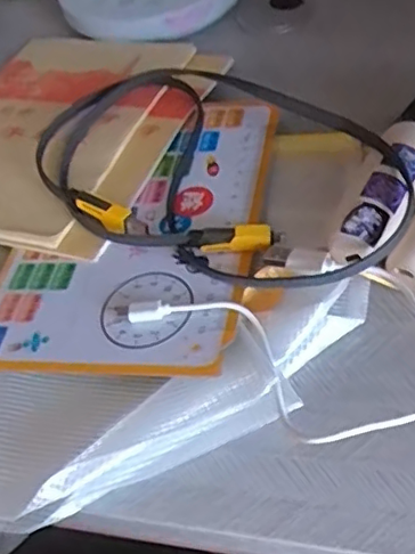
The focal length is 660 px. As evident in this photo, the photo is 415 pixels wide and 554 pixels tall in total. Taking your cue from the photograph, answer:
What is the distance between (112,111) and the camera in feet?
1.395

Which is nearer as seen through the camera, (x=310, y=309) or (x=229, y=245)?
(x=310, y=309)

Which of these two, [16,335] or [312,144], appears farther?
[312,144]

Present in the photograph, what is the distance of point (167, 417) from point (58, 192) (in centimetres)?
15.9

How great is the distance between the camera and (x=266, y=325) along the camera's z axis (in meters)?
0.307

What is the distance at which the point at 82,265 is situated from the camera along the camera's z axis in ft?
1.168

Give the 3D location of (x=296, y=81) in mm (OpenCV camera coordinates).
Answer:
(65, -143, 480)

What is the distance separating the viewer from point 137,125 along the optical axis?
415mm

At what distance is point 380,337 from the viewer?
0.310m

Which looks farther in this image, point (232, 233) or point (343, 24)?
point (343, 24)

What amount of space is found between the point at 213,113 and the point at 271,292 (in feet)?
0.483

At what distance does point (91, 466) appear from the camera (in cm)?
27.0

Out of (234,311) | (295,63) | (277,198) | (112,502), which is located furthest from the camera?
(295,63)

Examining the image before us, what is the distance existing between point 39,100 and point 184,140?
127 millimetres

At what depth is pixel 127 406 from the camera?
0.945 ft

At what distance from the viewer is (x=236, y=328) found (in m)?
0.305

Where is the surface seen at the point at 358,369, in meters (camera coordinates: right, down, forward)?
(0.071, 0.044, 0.304)

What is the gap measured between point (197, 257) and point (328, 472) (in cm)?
12.8

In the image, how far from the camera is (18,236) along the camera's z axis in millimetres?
373

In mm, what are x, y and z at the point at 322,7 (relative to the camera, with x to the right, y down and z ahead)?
(87, -205, 502)

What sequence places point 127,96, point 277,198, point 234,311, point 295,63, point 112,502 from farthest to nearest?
point 295,63 → point 127,96 → point 277,198 → point 234,311 → point 112,502

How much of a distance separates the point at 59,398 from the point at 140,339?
0.150ft

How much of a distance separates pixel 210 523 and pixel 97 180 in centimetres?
21.1
